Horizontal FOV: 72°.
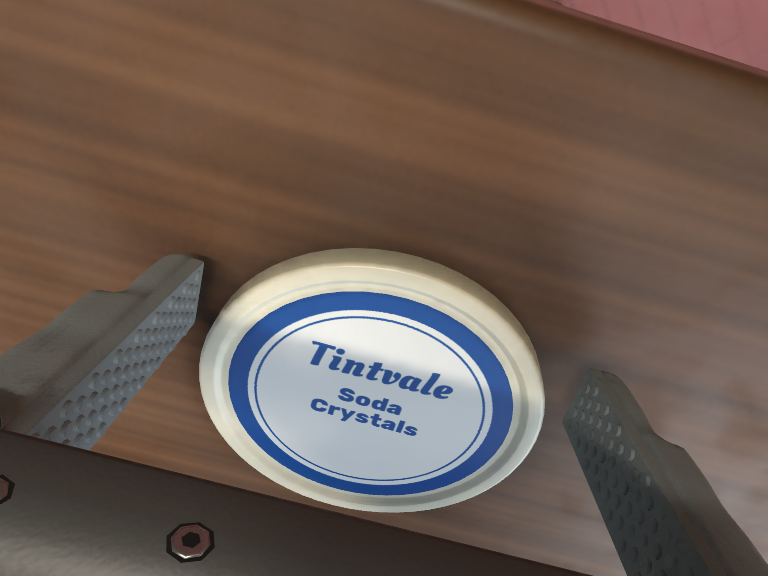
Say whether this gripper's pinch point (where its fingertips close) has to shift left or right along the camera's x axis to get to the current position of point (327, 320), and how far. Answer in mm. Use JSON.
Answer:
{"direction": "left", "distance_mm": 18}

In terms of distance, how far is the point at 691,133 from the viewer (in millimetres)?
120

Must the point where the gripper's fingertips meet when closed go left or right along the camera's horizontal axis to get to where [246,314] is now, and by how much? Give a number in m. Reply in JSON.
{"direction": "left", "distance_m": 0.042}

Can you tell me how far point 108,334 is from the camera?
0.338 feet

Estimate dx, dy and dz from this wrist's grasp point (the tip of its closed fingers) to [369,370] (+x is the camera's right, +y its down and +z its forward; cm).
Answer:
(-0.7, 0.9, 0.9)

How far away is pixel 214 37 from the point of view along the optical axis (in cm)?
11.9

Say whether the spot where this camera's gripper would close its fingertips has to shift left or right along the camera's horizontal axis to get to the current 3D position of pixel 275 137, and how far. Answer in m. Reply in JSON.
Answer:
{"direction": "left", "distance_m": 0.029}

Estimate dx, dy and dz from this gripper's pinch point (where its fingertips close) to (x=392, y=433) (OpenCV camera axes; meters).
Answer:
(0.001, 0.032, 0.024)

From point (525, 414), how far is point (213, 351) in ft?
0.320

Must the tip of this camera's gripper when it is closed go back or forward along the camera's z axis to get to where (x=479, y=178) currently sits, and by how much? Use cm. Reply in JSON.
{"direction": "back", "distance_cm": 2.0}

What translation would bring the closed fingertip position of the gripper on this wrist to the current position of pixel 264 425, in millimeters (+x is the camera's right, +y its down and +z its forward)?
(-43, 31, 29)

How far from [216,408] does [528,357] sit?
0.102 meters

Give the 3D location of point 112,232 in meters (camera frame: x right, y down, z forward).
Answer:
(-0.078, -0.016, 0.152)

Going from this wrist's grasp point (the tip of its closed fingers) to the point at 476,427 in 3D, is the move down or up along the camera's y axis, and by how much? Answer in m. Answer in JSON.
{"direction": "down", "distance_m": 0.029}

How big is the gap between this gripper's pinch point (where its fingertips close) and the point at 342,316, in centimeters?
1.6

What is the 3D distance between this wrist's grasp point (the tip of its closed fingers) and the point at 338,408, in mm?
35

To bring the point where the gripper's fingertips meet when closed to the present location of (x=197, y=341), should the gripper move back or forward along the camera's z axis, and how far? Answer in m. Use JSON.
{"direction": "forward", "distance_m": 0.021}

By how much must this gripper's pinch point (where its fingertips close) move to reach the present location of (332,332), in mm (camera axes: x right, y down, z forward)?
(-17, -3, 3)

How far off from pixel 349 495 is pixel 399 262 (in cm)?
10.3

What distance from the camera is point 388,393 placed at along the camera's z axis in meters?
0.166
